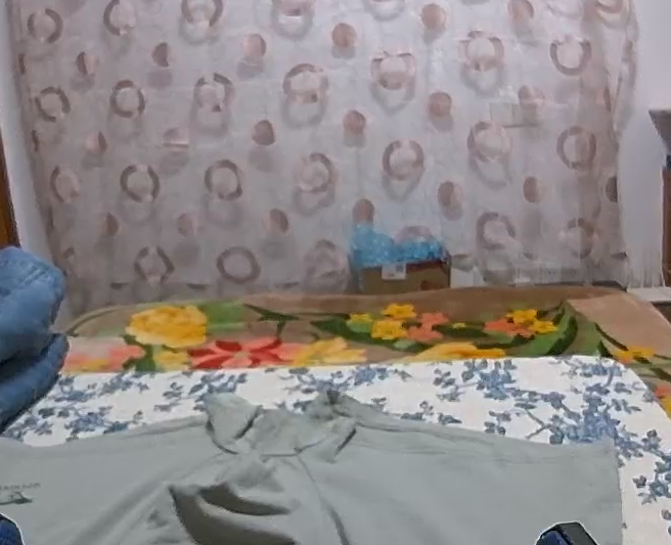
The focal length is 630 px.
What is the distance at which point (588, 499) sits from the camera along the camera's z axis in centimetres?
31.8

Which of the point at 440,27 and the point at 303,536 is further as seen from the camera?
the point at 440,27

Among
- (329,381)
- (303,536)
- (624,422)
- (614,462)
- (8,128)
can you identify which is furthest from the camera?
(8,128)

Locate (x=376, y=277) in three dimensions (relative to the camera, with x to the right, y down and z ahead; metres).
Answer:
(0.132, 0.015, 2.019)

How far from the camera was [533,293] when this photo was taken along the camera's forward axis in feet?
5.078

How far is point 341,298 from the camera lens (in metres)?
1.604

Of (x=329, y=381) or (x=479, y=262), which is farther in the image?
(x=479, y=262)

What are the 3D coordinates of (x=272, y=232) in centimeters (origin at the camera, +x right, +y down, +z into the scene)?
(-22.4, -14.4, 225.8)

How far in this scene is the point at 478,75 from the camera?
2.065 meters

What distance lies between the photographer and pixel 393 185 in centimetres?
219.1

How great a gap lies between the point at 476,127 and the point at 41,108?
5.279 ft

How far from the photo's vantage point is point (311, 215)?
7.334 feet

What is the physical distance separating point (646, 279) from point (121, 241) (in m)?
1.995

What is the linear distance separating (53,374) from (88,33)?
1.961 metres

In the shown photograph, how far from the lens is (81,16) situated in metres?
2.098

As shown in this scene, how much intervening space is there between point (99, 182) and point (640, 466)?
2239mm

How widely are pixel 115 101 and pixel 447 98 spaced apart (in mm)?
1189

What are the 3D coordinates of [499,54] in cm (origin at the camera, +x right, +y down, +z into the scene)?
(56.9, -75.2, 203.2)

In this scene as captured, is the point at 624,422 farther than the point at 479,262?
No

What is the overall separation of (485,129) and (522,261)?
0.479 metres

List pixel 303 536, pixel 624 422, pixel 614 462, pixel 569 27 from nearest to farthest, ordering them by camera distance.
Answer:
pixel 303 536 → pixel 614 462 → pixel 624 422 → pixel 569 27

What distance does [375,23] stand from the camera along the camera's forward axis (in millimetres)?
2056

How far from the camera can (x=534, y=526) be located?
1.014 ft
